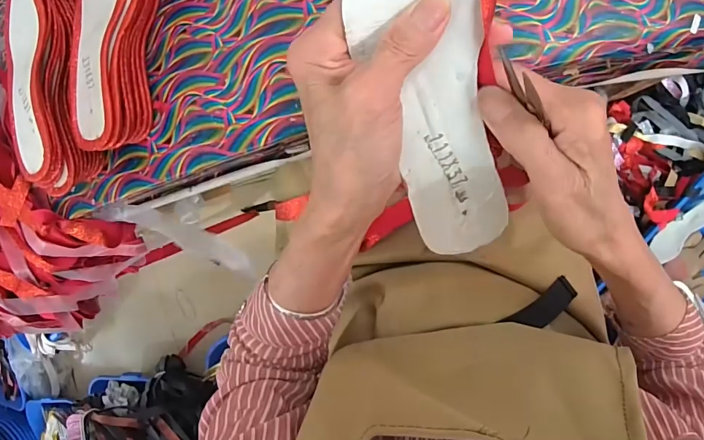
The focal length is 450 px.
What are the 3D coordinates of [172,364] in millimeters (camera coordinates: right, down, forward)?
(-492, 384, 1099)

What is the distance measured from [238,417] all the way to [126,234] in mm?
374

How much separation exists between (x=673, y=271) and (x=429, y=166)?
94.8 cm

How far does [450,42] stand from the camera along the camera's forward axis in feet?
0.689

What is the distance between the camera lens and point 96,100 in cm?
38.0

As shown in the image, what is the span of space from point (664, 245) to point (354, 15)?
1.044 m

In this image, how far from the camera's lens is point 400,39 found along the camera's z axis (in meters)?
0.196

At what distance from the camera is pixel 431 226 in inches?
10.73

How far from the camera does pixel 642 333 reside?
275 millimetres

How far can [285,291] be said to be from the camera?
0.294 m

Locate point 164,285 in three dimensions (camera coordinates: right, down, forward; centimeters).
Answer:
(-58.9, 20.0, 130.5)

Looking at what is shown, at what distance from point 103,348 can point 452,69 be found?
66.78 inches

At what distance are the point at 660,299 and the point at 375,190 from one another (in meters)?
0.208

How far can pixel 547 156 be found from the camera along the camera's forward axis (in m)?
0.194

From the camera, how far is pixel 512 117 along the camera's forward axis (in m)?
0.203

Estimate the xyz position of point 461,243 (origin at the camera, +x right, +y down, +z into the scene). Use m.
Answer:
(0.070, 0.015, 0.283)

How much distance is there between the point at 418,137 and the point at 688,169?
0.938m

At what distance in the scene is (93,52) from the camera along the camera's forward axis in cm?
37.5
